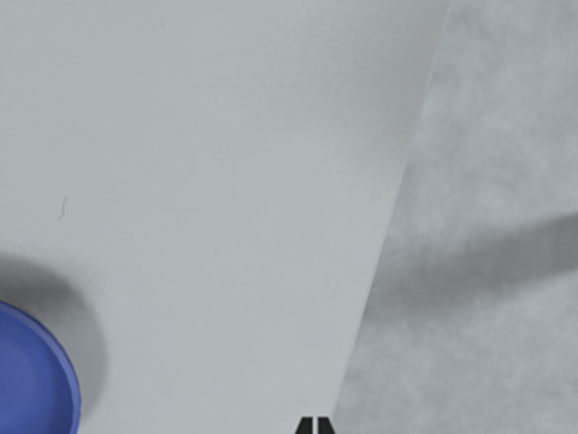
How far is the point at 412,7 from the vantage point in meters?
0.235

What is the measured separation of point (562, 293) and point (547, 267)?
55mm

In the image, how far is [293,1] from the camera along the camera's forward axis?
23.6cm

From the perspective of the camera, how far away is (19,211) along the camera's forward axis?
0.261m

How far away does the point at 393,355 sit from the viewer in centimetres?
97.9

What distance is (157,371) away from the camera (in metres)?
0.275

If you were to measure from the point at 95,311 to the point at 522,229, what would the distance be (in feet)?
2.626

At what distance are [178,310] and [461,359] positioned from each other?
31.94 inches

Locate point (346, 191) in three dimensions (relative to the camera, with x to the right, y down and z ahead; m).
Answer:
(0.025, -0.011, 0.252)

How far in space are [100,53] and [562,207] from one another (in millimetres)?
844

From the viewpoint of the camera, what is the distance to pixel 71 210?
260 mm

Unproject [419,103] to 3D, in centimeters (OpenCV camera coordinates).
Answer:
(5.5, -4.8, 24.3)

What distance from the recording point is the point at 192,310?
267mm

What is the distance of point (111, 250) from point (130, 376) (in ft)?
0.202

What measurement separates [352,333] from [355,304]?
14mm

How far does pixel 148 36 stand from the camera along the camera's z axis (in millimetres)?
242

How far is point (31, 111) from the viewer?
251 mm

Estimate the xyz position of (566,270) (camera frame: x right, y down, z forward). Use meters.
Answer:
(0.454, 0.088, 0.933)
